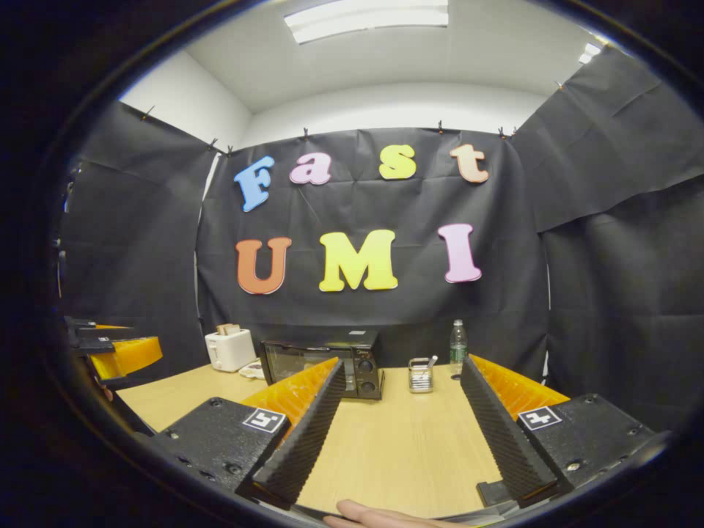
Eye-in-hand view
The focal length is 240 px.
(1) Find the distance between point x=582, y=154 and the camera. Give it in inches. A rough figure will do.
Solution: About 19 in.
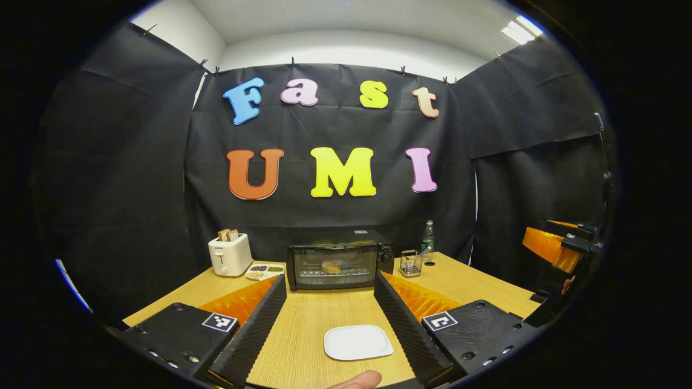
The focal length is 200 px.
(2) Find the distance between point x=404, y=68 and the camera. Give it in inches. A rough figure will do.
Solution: About 41 in.
